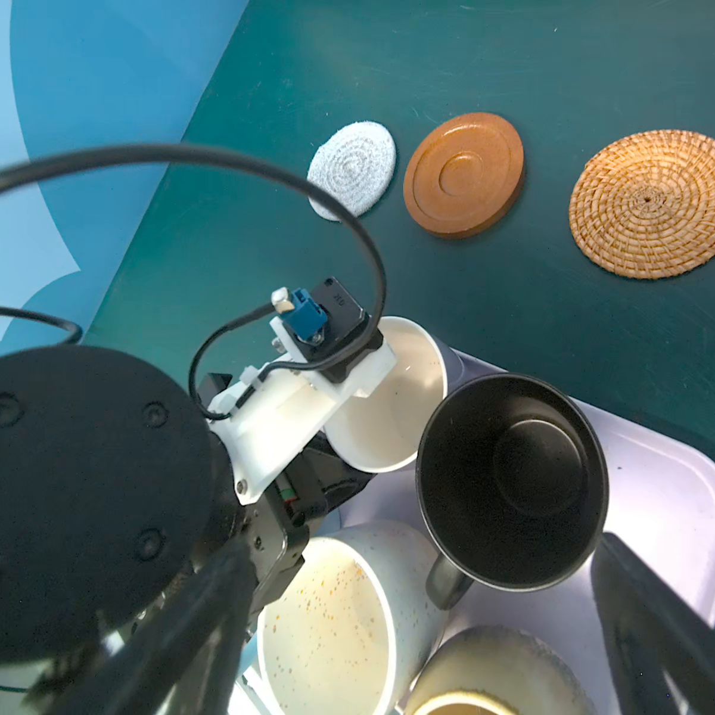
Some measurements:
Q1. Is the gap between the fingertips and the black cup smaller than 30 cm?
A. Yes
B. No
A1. A.

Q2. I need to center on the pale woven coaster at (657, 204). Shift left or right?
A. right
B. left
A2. A.

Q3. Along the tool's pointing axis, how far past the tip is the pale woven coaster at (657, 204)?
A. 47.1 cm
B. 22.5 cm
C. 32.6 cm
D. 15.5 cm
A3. B.

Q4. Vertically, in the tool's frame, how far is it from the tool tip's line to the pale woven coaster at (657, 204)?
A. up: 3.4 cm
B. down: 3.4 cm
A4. A.

